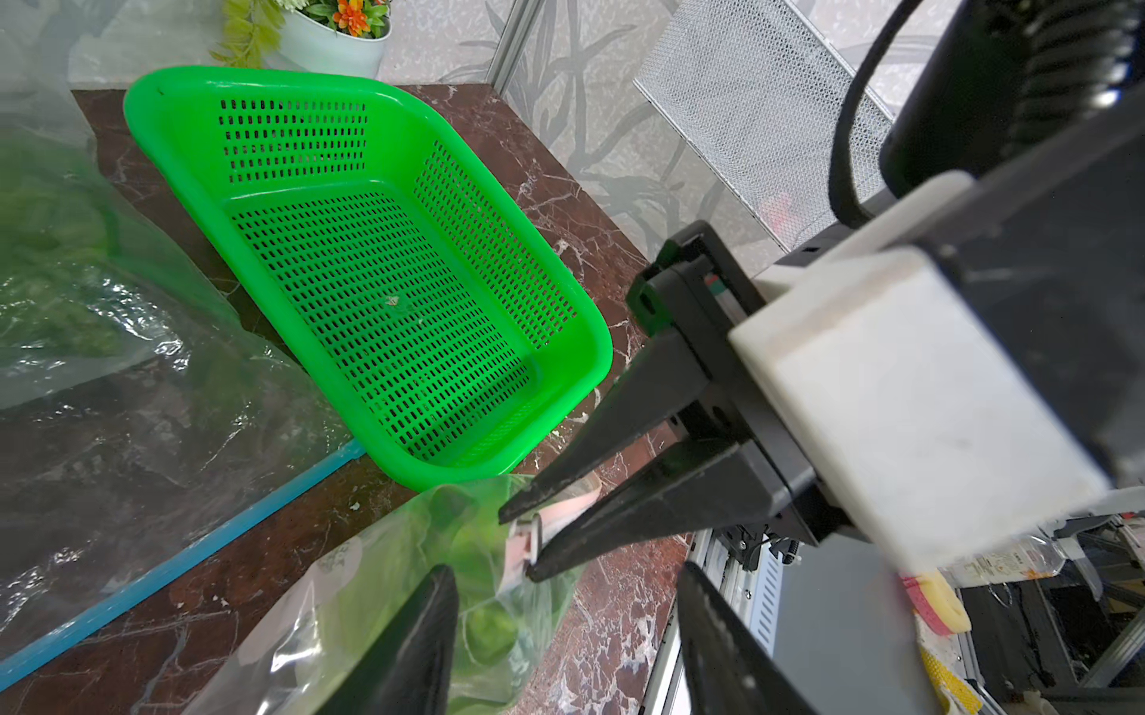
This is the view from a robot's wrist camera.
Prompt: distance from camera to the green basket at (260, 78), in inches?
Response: 13 in

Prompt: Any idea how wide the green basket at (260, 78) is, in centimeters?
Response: 38 cm

